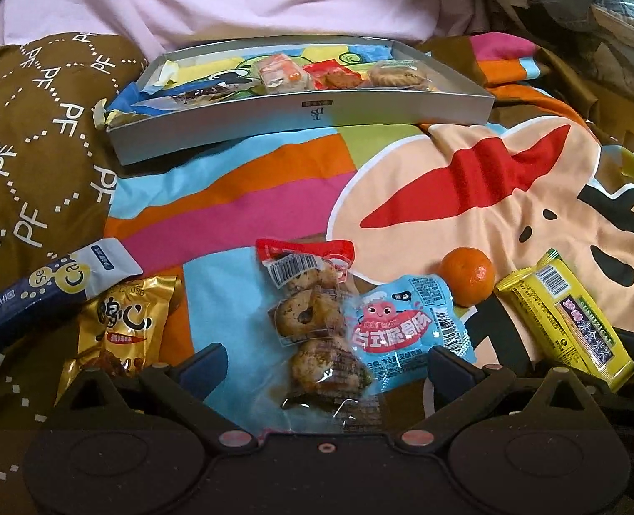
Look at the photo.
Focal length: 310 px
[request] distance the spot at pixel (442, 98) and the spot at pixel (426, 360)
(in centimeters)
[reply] 21.7 centimeters or so.
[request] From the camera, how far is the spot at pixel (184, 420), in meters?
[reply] About 0.063 meters.
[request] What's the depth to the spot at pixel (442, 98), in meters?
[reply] Roughly 0.231 meters from the viewpoint.
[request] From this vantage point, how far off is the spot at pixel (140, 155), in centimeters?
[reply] About 21.2 centimeters from the camera.
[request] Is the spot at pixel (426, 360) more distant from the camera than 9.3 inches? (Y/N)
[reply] N
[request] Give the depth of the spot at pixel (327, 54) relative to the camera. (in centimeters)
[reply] Somewhere near 37.9 centimeters.
